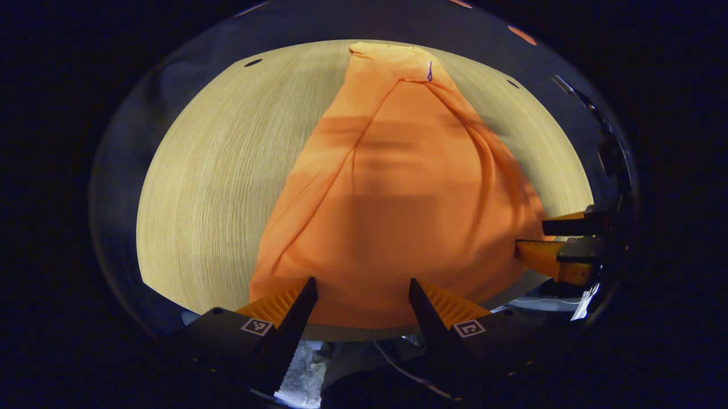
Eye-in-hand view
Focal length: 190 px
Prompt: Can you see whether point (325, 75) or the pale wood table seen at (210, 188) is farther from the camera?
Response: point (325, 75)

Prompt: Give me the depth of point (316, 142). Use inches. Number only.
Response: 6.6

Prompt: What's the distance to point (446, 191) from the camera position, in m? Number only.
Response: 0.166

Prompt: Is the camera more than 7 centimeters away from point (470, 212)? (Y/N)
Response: Y.

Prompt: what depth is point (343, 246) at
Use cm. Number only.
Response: 14.6

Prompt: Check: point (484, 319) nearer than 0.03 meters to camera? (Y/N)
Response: N.

